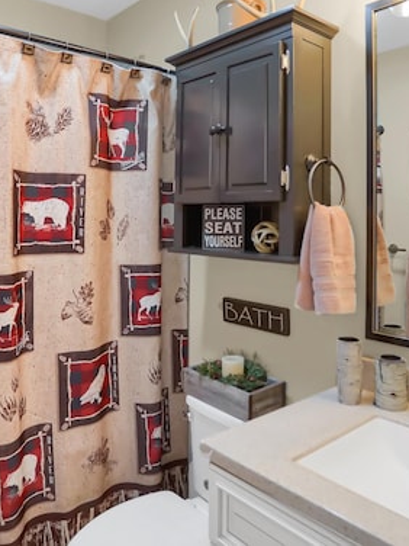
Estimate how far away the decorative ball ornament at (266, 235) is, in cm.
147.6
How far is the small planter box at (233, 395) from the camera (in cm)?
158.8
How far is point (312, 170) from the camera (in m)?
1.406
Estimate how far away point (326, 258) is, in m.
1.312
